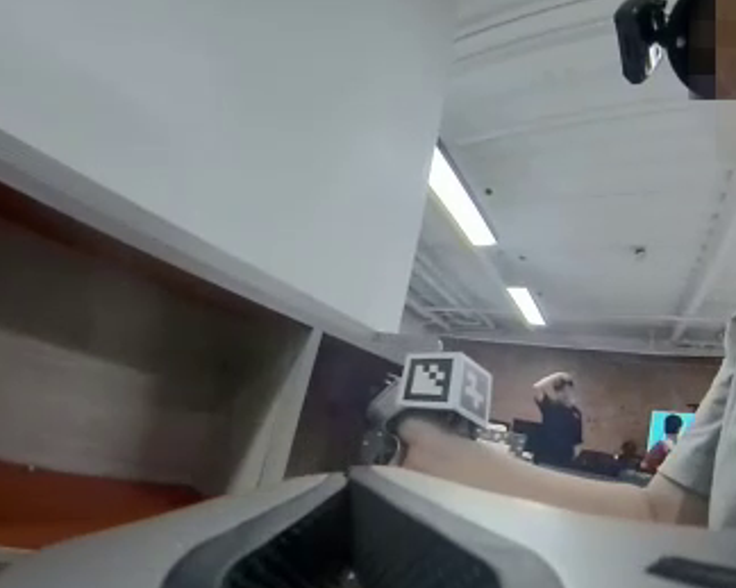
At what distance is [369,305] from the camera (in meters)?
0.59

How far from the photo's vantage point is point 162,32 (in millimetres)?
294

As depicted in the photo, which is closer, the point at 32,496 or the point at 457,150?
the point at 32,496

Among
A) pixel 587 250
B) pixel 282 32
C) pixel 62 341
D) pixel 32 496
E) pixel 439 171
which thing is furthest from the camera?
pixel 587 250

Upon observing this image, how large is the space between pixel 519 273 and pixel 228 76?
3809 millimetres

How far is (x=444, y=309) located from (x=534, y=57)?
4.10 meters

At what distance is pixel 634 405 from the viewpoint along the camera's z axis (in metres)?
4.14

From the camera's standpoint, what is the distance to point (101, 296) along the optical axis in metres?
0.26

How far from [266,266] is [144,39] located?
0.31 metres

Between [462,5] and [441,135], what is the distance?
89.2 centimetres

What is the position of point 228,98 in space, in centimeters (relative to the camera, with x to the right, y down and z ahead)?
(-16.5, -24.3, 36.8)

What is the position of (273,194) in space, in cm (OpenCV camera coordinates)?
(-12.1, -13.2, 42.7)

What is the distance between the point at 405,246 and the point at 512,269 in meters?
3.33

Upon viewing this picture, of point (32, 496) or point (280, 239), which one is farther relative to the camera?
point (280, 239)

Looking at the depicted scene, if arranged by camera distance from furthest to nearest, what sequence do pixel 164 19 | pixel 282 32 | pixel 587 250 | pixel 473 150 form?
pixel 587 250 → pixel 473 150 → pixel 282 32 → pixel 164 19

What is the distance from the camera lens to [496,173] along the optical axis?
2347mm

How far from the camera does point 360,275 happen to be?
57.1 cm

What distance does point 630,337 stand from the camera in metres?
4.59

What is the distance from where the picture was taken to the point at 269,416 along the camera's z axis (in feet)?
0.96

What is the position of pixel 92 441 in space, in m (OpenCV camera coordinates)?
(-0.256, 0.139, 0.244)

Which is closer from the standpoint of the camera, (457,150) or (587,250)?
(457,150)

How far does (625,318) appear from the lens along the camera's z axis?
404.5 centimetres

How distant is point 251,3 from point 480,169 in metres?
2.24
